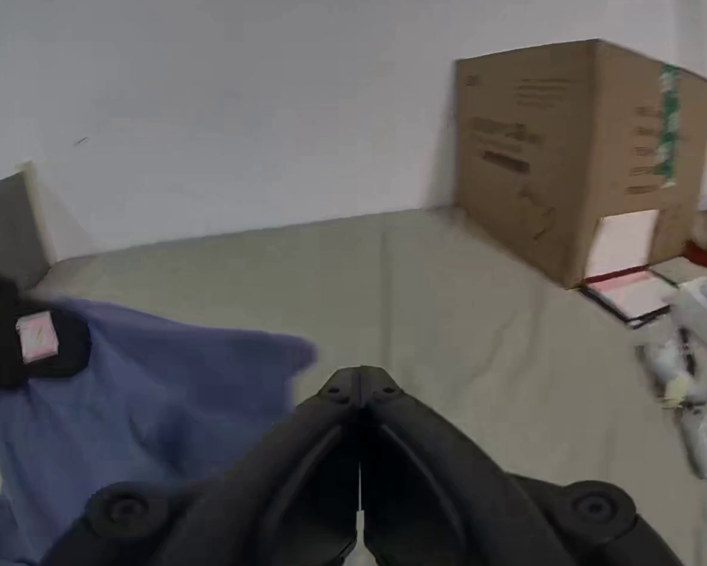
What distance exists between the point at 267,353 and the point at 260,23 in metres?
0.880

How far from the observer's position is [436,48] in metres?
0.849

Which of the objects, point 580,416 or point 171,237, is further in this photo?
point 171,237

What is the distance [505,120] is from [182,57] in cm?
92.9

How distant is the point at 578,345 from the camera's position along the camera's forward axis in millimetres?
477

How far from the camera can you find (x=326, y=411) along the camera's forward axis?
88 millimetres

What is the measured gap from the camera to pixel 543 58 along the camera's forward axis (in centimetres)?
52.3

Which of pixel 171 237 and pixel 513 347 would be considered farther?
pixel 171 237

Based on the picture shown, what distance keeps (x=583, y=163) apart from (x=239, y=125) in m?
0.897

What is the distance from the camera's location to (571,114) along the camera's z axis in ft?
1.645

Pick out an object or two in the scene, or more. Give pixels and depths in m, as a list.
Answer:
- shirt (156, 381): 0.473 m
- large cardboard box (577, 159): 0.522 m

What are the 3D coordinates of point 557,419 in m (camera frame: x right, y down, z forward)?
(0.261, 0.186, 0.371)

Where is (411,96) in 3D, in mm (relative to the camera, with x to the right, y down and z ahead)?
(182, -571, 922)

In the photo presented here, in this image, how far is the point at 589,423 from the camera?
353mm

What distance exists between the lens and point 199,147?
0.898m

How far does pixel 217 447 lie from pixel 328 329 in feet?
0.900

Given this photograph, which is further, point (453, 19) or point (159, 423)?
point (453, 19)

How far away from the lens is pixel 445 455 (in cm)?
6.8
